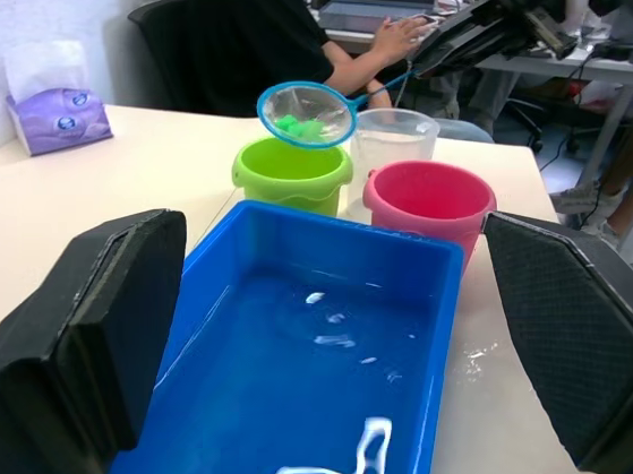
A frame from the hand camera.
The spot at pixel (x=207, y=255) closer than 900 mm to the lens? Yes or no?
yes
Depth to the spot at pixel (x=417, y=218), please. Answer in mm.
roughly 365 mm
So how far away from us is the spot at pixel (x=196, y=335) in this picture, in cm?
roughly 35.7 cm
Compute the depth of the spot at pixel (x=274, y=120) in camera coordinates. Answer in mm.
roughly 443 mm
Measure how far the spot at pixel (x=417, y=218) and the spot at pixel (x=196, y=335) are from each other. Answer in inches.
roughly 8.0 in
